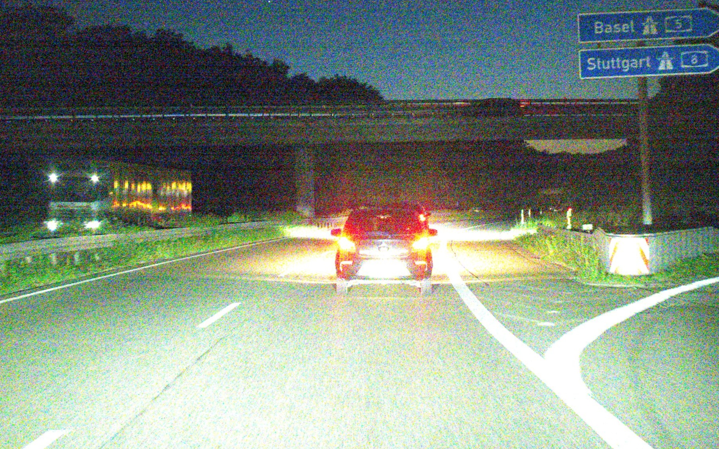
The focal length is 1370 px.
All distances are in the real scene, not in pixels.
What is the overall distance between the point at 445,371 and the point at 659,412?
8.78 ft

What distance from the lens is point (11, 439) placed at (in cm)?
856

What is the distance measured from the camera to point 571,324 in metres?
17.5

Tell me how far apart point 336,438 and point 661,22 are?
86.8ft

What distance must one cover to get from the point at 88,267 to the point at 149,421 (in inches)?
763

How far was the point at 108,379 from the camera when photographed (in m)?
11.5

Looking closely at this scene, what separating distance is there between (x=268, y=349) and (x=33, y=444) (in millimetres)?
5818

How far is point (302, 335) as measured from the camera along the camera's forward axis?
1570cm

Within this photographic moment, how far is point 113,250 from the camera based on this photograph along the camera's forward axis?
3345cm

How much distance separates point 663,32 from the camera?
3341 cm

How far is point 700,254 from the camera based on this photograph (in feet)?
97.1

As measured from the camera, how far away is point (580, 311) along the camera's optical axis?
1978 cm

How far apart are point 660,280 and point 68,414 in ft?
59.9

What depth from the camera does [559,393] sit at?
11.0 meters

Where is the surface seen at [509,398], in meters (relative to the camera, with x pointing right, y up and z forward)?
(1.18, -1.36, 10.78)

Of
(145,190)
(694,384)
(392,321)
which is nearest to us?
(694,384)

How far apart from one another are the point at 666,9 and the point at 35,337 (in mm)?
22397

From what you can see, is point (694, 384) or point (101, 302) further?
point (101, 302)

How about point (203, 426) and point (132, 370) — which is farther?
point (132, 370)

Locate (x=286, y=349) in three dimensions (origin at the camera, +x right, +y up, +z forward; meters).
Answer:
(-0.75, -1.29, 14.14)

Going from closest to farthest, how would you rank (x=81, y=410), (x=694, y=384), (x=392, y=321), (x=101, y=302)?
1. (x=81, y=410)
2. (x=694, y=384)
3. (x=392, y=321)
4. (x=101, y=302)

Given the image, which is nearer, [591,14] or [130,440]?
[130,440]

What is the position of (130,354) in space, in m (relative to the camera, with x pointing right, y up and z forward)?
(-2.26, -1.28, 13.52)
